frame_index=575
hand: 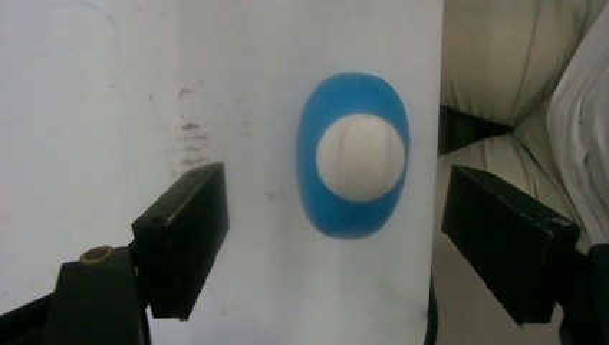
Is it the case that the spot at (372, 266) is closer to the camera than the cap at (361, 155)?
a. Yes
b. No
b.
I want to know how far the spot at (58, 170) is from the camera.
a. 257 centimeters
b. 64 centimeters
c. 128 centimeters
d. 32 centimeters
d.
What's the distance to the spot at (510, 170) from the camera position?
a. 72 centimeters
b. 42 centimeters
b.
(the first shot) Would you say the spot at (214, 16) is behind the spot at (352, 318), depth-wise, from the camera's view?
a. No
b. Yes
a.
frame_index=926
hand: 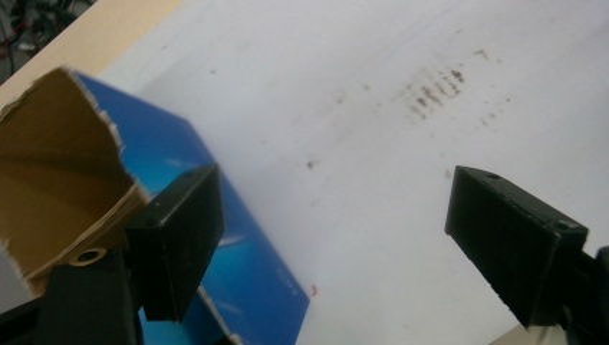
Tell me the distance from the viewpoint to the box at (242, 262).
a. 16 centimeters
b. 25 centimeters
b.
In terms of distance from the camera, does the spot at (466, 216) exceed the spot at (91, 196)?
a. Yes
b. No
b.
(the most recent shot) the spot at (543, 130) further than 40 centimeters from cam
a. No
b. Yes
a.
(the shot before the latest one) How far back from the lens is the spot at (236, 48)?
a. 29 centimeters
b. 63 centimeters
a.
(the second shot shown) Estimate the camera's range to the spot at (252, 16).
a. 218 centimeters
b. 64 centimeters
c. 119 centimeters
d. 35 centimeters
d.
